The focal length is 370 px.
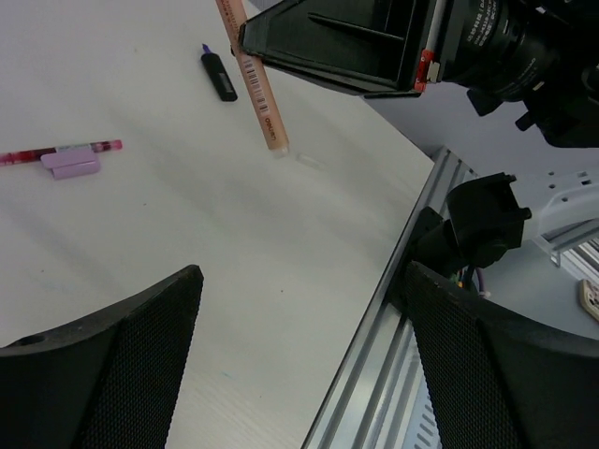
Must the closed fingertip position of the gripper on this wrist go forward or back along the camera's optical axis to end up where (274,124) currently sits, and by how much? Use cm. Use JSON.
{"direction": "forward", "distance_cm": 3.3}

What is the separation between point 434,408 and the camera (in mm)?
116

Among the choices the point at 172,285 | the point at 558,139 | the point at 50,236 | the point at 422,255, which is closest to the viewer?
the point at 172,285

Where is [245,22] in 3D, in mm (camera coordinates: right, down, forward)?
(-27, -91, 163)

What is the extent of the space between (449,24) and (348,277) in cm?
30.3

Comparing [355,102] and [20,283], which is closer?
[20,283]

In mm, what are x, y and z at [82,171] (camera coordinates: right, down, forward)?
(-206, -50, 337)

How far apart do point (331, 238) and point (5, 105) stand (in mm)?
358

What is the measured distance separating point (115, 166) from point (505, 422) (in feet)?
1.252

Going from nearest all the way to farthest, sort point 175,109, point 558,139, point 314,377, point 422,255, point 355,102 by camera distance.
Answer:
1. point 558,139
2. point 314,377
3. point 175,109
4. point 422,255
5. point 355,102

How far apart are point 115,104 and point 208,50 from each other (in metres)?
0.169

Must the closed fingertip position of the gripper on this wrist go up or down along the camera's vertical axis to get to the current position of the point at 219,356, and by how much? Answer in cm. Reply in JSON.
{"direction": "down", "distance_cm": 9.6}

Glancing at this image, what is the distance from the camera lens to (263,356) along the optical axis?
1.107 feet

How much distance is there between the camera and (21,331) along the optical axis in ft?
0.859

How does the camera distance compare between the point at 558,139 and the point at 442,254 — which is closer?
the point at 558,139

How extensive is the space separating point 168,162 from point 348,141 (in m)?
0.286

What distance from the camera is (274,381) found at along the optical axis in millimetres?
331

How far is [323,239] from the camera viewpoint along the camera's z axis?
44.5 centimetres

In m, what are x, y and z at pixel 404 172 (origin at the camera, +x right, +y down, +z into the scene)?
(0.165, -0.088, 0.605)

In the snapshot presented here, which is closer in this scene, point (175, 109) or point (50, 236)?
point (50, 236)

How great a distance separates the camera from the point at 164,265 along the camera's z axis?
1.104 feet

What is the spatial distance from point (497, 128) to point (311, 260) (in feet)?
1.527

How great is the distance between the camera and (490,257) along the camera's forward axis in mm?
404

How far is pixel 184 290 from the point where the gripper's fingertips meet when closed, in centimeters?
4.5

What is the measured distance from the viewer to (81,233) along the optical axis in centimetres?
31.6

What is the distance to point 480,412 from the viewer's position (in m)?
0.085

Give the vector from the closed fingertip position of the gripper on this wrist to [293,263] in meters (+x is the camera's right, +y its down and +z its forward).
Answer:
(-0.011, 0.023, 0.258)
